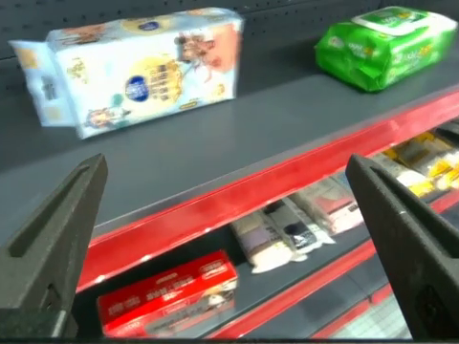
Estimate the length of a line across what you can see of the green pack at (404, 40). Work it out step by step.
Physical span ≈ 22.1 cm
Endpoints: (322, 69), (457, 22)
Apparent span = sqrt((457 - 322)^2 + (69 - 22)^2) = 143 px
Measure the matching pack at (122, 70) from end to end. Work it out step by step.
Physical span ≈ 26.4 cm
Endpoints: (30, 94), (239, 40)
Apparent span = sqrt((239 - 30)^2 + (94 - 40)^2) = 216 px
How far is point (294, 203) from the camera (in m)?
0.824
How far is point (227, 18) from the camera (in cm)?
37.2
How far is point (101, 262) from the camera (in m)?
0.280
